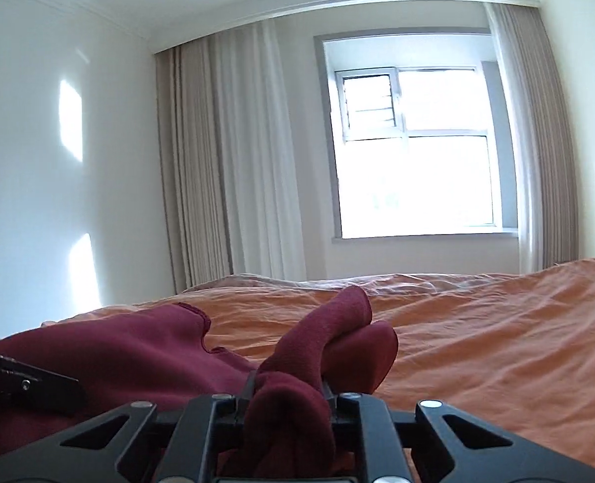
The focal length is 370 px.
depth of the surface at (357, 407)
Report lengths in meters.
Maybe 0.09 m.

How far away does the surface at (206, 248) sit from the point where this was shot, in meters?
Approximately 2.91 m.

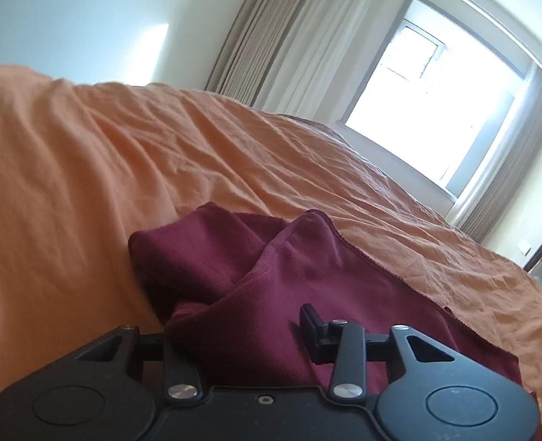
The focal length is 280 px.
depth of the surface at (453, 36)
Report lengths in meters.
Maybe 2.10 m.

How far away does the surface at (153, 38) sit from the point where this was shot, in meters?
Approximately 1.56 m.

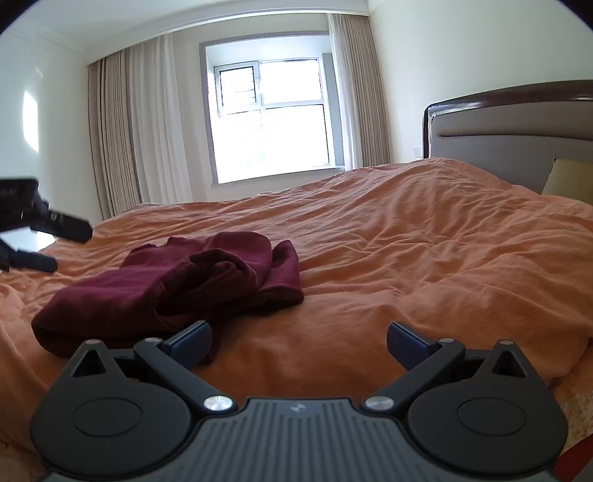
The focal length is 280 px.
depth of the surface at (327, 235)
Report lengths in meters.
Maybe 0.45 m.

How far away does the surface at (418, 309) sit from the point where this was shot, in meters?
Approximately 0.21 m.

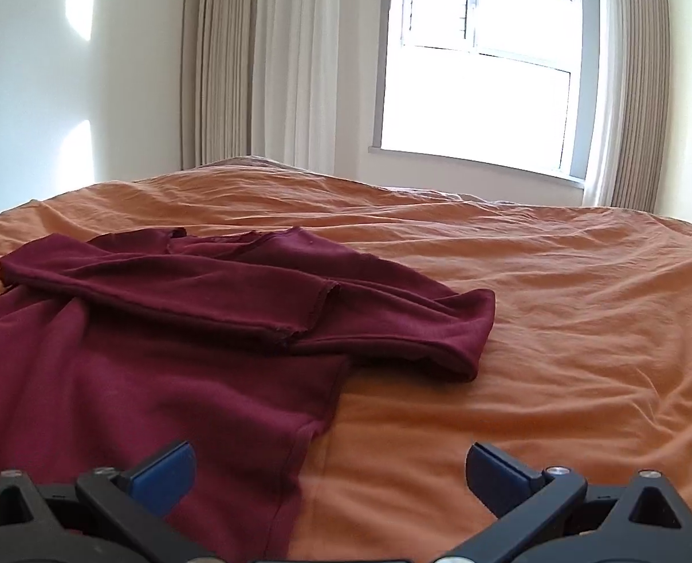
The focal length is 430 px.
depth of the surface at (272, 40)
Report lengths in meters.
Maybe 2.52 m.

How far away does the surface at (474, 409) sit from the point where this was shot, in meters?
Approximately 0.24 m.

